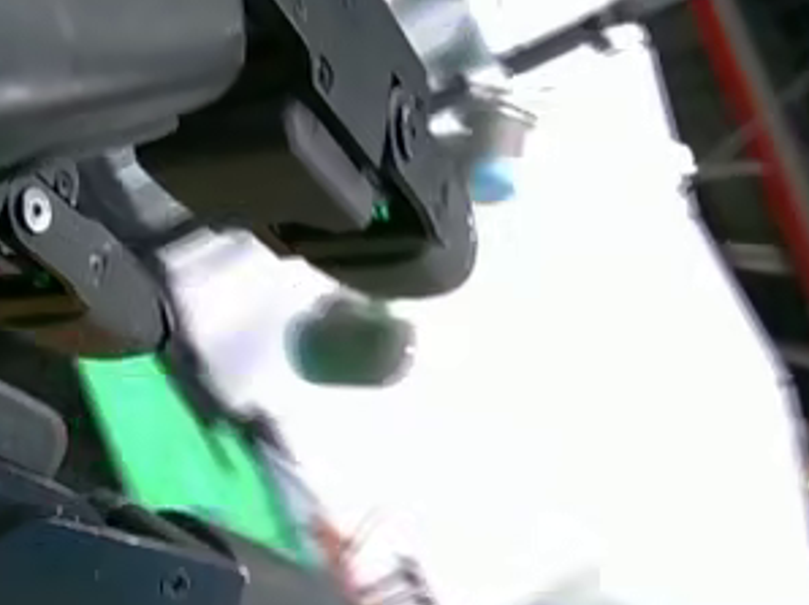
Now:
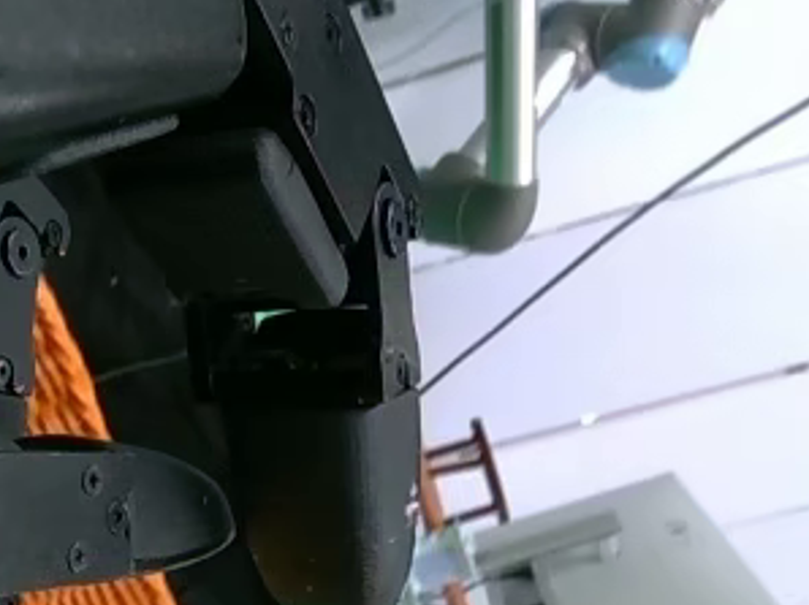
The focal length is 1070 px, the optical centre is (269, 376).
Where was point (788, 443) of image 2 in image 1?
[700, 494]
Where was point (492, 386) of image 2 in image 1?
[414, 499]
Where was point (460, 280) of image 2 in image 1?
[362, 406]
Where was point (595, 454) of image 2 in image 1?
[525, 542]
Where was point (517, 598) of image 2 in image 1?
out of view
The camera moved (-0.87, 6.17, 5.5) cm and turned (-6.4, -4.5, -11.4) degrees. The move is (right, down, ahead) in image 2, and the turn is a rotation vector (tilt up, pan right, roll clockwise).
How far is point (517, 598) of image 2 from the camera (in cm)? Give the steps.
Same point in image 1: out of view, so can't triangulate
Estimated depth ≈ 152.8 cm
